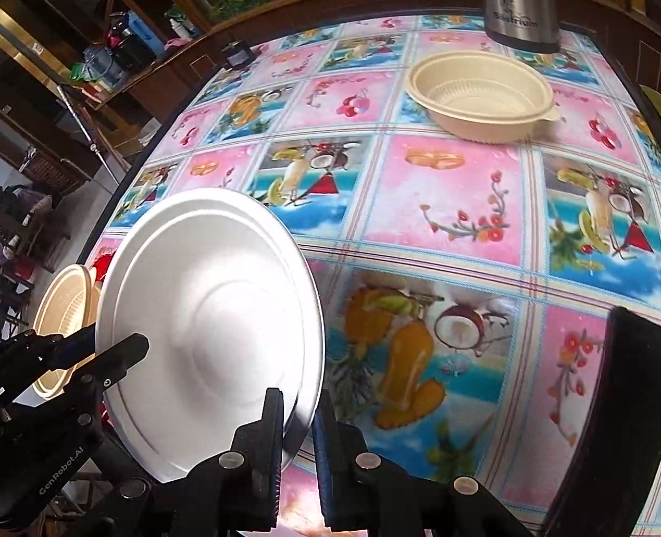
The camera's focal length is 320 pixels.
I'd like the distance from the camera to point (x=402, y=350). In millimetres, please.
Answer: 198 mm
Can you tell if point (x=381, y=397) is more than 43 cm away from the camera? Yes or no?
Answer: no
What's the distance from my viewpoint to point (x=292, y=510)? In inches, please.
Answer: 6.4 in
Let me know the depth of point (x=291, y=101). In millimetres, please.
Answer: 400 mm
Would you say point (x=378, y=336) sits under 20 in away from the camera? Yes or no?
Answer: yes
